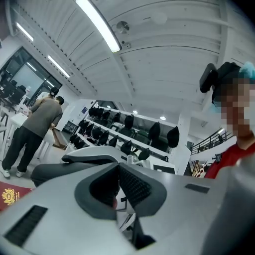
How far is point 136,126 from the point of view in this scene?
1.722 meters

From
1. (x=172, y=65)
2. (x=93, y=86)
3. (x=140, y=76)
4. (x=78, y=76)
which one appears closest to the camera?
(x=172, y=65)

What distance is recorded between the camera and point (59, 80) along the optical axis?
107.32 inches

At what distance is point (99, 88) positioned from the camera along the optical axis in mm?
2822

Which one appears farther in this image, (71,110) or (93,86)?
(71,110)

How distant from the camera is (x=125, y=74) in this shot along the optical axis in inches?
64.39

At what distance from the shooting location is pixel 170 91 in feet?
5.393

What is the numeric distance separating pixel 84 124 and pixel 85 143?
46.2 centimetres

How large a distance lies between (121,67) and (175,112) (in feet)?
5.504

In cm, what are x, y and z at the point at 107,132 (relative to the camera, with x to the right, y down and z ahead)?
(-34.0, 9.2, 127.3)

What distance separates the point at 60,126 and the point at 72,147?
304.2cm

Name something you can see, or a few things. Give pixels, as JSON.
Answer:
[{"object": "case", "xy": [4, 196]}]

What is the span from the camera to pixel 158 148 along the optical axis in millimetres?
1108

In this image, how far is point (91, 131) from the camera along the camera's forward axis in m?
1.443

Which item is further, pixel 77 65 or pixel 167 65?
pixel 77 65

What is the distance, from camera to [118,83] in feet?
7.099

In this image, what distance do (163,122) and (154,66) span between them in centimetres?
118.2

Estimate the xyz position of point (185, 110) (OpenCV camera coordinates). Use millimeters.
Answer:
(1352, -378, 1557)
